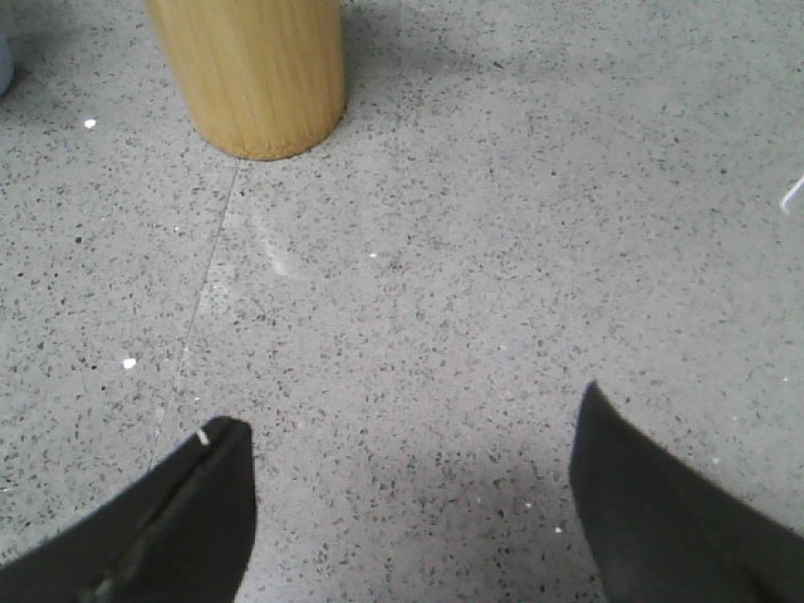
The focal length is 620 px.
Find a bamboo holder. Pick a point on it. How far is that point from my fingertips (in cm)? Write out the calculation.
Where the fingertips would meet: at (413, 456), depth ~ 11.7 cm
Bamboo holder: at (255, 63), depth ~ 25.1 cm
Ahead = object depth - fingertip depth = 25.1 - 11.7 = 13.4 cm
Right of the fingertips ~ -6.0 cm
Down from the fingertips ~ -12.2 cm
Distance = sqrt(ahead**2 + right**2 + down**2) = sqrt(13.4**2 + (-6.0)**2 + (-12.2)**2) = 19.1 cm
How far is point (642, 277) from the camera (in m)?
0.281
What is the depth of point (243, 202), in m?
0.296
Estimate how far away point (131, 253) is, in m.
0.283
